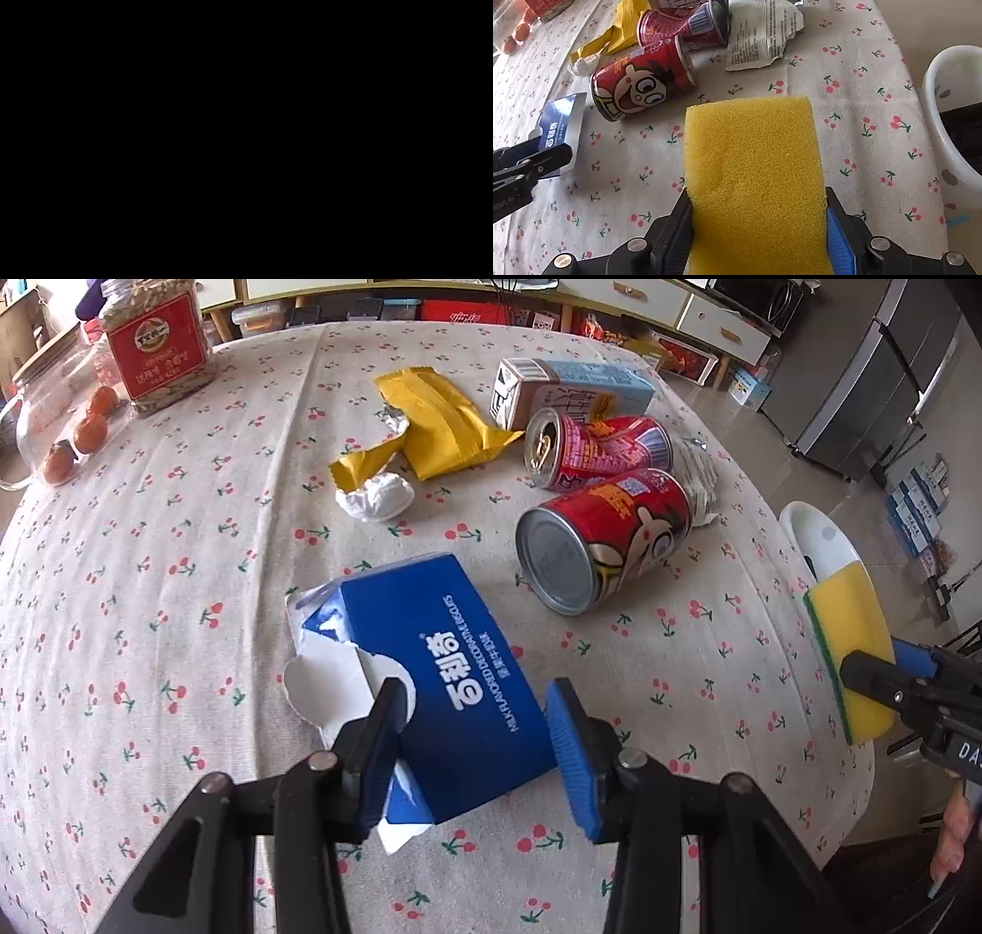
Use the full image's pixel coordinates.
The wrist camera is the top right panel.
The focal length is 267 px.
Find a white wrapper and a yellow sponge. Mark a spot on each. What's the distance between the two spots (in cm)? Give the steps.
White wrapper: pixel (764, 34), depth ≈ 22.9 cm
Yellow sponge: pixel (755, 189), depth ≈ 10.5 cm
Gap across the image ≈ 10.8 cm
Depth gap = 22.9 - 10.5 = 12.4 cm
Total distance = √(gap across the image² + depth gap²) = √(10.8² + 12.4²) = 16.4 cm
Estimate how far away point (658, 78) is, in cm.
19.4
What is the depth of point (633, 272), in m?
0.061
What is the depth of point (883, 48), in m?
0.234
